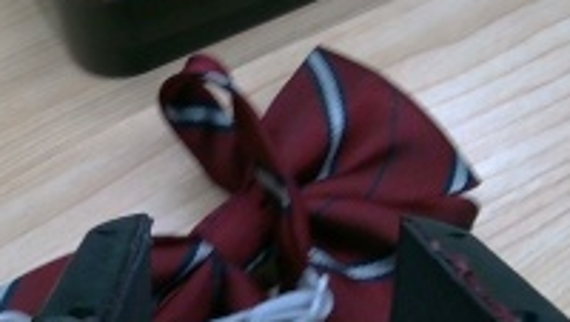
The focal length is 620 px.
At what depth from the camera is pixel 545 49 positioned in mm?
211

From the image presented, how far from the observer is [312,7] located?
0.717ft

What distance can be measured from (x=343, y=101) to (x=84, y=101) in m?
0.080

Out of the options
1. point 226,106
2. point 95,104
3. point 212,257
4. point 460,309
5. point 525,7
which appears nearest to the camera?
point 460,309

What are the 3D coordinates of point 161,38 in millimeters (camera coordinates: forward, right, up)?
(189, -38, 37)

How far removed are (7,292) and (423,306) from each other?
0.296 feet

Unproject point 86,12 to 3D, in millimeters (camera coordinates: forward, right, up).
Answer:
(172, -55, 41)

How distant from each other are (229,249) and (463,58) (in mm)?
108

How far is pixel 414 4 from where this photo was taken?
0.730ft

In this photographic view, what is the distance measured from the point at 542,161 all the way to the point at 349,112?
60 millimetres

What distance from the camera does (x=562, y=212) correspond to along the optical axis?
0.173m

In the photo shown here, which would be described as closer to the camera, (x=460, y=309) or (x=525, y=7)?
(x=460, y=309)

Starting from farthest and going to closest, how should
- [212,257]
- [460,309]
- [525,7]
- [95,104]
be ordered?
[525,7] > [95,104] > [212,257] > [460,309]

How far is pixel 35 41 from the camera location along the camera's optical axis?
203 millimetres

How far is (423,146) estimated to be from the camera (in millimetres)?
169

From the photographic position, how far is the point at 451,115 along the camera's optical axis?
0.193m

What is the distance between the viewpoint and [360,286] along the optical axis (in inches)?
5.55

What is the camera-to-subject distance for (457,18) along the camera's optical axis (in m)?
0.219

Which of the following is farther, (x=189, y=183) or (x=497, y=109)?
(x=497, y=109)

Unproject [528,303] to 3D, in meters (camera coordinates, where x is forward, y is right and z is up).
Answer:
(0.076, 0.029, -0.017)

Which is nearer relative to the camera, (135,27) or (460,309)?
(460,309)

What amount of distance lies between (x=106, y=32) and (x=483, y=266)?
0.132m
